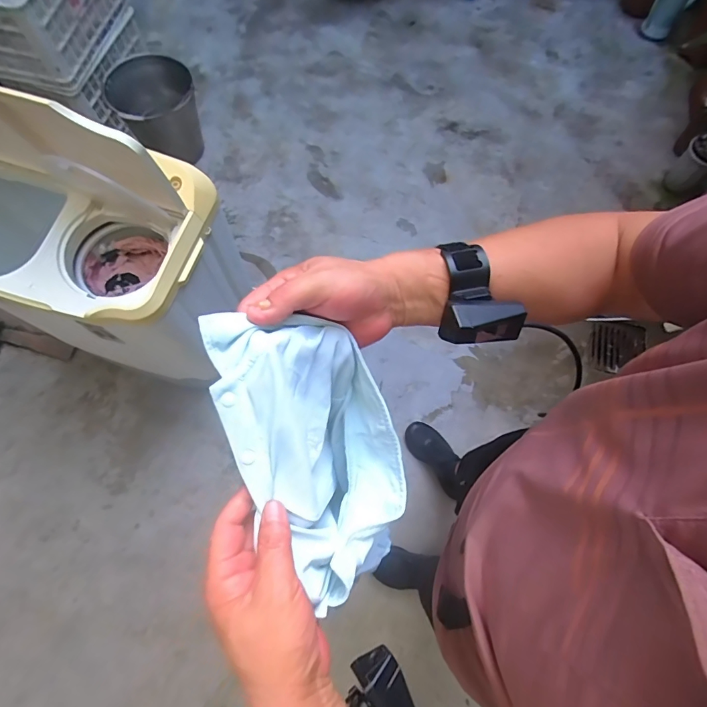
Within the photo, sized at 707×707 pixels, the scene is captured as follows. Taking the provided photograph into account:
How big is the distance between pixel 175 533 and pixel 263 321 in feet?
4.158

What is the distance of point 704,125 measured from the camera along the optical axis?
1.594 metres

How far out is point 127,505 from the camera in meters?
1.292

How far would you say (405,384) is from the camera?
4.729ft

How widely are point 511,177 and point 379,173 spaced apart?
551mm

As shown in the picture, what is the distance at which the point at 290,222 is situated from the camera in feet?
5.202

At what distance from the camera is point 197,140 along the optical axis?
1460mm

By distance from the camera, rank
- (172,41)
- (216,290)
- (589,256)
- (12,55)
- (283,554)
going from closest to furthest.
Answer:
(283,554) < (589,256) < (216,290) < (12,55) < (172,41)

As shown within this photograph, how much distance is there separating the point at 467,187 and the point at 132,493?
1656mm

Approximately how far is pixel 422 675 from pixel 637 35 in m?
2.664

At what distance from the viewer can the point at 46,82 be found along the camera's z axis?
1326mm

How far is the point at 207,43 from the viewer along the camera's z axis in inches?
66.95

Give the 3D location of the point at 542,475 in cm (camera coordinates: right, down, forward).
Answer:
(15.2, 9.7, 33.1)

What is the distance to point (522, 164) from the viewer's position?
5.592ft

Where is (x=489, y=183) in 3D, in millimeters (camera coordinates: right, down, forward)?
(559, -699, 1696)

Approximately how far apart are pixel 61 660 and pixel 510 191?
2.164 m

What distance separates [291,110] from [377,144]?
1.278ft

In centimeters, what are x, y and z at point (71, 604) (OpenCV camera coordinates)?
(-82.3, 73.2, 120.6)

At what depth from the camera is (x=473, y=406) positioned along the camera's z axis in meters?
1.448

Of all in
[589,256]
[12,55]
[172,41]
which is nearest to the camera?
[589,256]

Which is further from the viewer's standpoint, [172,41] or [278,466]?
[172,41]

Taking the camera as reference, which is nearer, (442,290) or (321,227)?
(442,290)

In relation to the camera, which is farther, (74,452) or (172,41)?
(172,41)
